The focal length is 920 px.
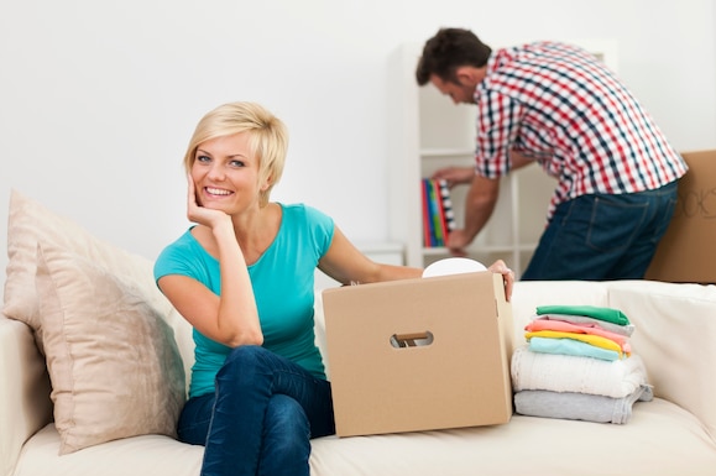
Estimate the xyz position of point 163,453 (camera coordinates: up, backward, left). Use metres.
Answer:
(-0.38, -1.63, 0.34)

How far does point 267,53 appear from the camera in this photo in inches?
138

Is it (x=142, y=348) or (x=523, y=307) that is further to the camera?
(x=523, y=307)

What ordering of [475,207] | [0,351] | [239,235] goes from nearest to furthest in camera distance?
[0,351], [239,235], [475,207]

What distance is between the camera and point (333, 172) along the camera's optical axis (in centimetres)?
356

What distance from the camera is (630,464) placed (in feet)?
5.40

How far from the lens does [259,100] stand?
11.5 feet

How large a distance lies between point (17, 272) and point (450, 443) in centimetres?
93

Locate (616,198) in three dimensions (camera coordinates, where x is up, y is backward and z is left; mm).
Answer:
(118, -2733, -768)

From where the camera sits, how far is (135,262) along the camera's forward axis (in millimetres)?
2176

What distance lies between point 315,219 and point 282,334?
0.26 meters

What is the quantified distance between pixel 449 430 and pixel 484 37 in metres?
2.27

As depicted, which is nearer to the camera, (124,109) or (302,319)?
(302,319)

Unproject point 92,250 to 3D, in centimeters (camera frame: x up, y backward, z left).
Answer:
(-3, -198, 57)

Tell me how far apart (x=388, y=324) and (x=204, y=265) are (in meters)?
0.41

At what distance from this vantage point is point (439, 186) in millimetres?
3443

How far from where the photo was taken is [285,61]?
11.5 ft

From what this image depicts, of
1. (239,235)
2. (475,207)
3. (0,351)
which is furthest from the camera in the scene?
(475,207)

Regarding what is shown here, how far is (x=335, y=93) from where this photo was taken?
355cm

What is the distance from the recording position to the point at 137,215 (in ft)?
11.1

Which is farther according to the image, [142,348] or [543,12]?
[543,12]

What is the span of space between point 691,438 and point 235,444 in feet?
2.79

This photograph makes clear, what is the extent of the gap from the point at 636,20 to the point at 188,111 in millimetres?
1828
